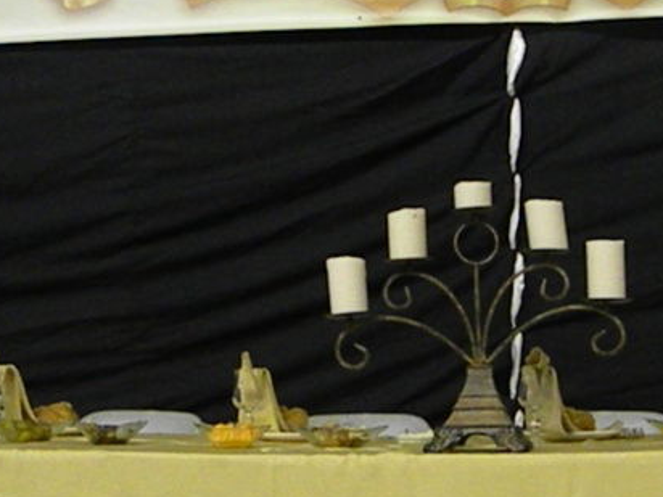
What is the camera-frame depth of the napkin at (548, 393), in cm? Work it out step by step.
Edges: (531, 349), (591, 432)
Real span parallel to the image plane ~ 21.6 cm
Span in the image = sqrt((591 - 531)**2 + (432 - 349)**2) = 102 px
Focal length ~ 1330 px
Depth = focal length * real span / span in the image = 1330 * 21.6 / 102 = 281.6 cm
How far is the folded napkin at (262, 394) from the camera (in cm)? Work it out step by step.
Edges: (239, 356), (299, 430)
Real span parallel to the image plane ~ 20.5 cm
Span in the image = sqrt((299 - 239)**2 + (430 - 356)**2) = 95 px
Depth = focal length * real span / span in the image = 1330 * 20.5 / 95 = 287.0 cm
